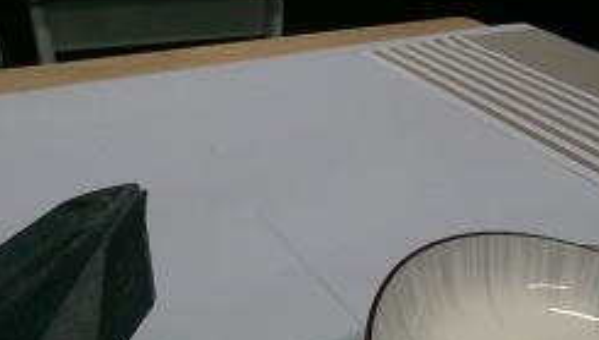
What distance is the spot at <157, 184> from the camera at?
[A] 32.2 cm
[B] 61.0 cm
[A]
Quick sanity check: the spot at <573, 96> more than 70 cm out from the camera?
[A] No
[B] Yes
[A]
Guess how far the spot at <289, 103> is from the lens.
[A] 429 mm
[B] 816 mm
[A]
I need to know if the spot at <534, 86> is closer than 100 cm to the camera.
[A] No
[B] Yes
[B]
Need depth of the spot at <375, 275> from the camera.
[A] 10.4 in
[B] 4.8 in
[A]
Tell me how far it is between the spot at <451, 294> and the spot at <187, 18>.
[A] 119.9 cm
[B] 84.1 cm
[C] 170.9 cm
[C]
